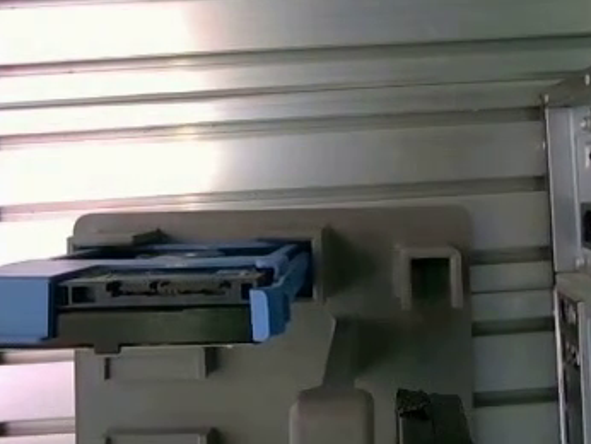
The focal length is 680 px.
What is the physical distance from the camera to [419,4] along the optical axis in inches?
14.51

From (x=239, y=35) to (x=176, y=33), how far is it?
0.117ft

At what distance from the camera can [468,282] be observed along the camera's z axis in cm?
37.1

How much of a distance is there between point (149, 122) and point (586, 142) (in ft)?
0.787

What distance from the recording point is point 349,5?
0.373m

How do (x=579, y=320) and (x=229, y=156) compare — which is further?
(x=229, y=156)

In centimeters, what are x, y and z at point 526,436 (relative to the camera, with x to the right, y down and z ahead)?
(13.0, 12.0, 37.6)

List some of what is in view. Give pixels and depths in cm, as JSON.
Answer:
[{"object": "disk", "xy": [151, 292], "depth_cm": 23.8}]

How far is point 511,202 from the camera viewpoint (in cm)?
37.0

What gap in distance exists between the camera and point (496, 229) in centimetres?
37.2

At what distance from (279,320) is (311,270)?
0.380 feet

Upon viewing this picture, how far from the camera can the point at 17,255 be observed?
0.404 metres

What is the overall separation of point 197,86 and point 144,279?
17.6cm

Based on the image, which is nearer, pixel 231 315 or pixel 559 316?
pixel 231 315

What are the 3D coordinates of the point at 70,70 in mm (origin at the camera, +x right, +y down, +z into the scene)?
(-126, -86, 395)

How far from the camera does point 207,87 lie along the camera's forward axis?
0.386 meters

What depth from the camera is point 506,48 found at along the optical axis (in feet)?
1.196
